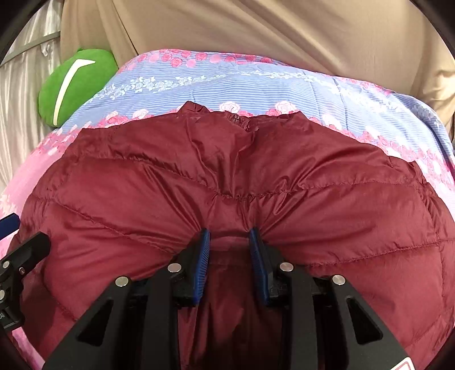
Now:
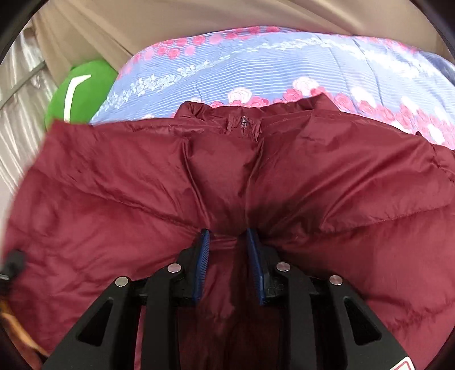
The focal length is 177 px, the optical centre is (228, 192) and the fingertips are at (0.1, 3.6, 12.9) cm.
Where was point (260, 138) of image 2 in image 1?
[250, 128]
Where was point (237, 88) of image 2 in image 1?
[228, 102]
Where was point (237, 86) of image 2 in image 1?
[228, 100]
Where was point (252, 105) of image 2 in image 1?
[240, 115]
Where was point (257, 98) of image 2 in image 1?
[244, 111]
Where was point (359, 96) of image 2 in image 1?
[329, 121]
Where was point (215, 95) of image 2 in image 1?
[208, 103]
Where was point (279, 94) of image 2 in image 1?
[263, 111]
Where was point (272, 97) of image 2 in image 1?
[256, 113]
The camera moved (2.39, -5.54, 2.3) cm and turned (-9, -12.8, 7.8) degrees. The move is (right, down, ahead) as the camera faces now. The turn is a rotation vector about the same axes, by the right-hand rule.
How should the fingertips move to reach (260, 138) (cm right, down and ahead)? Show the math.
Same point in image 1: (250, 128)
Lens distortion: small
With the camera's turn undone = (250, 128) rotated by (9, 12.8, -7.8) degrees = (283, 84)
Disparity in y = 84 - 138 = -54 px
Pixels from centre = 84 - 192 = -108 px
Depth = (focal length · move down - pixels from centre · move ahead) / disparity = (177 · (-5.54) - (-108) · 2.3) / (-54) = (-980.58 - (-248.4)) / (-54) = -732.18 / (-54) = 13.6 cm
Right of the camera ≈ 2.6 cm
Down from the camera ≈ -4.3 cm
From the fingertips = (right, down, depth) - fingertips = (2.6, -4.3, 13.6) - (0.1, 3.6, 12.9) = (2.5, -7.9, 0.7) cm
Would the fingertips close on that exact spot? no
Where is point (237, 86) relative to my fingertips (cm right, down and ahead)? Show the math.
Same point in image 1: (228, 100)
Lens distortion: too large to triangulate
Depth ≈ 25.6 cm
Right of the camera ≈ 1.4 cm
Down from the camera ≈ -17.5 cm
From the fingertips = (right, down, depth) - fingertips = (1.4, -17.5, 25.6) - (0.1, 3.6, 12.9) = (1.3, -21.1, 12.7) cm
Would the fingertips close on that exact spot? no
